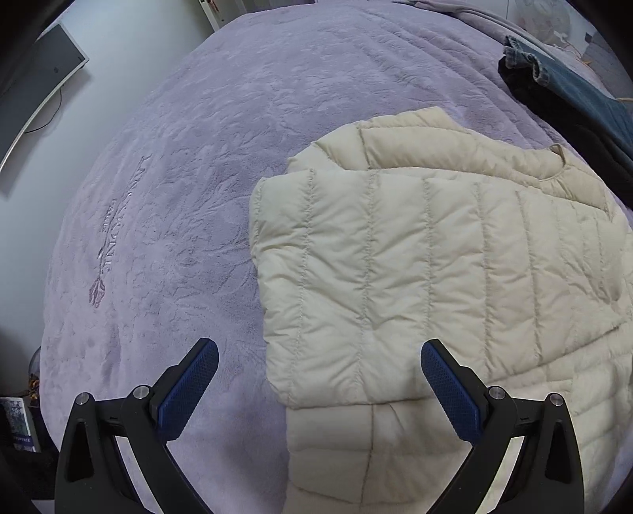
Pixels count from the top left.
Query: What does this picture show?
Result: Two dark gripper jaws with blue pads reach over a cream quilted garment lying on a lilac plush cover, with some denim and dark fabric nearby.
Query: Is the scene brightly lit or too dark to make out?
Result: It is lit well enough to see the main items clearly.
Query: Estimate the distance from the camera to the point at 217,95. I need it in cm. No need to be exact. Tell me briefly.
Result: 31 cm or so.
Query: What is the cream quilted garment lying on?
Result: It is lying on a plush lilac cover.
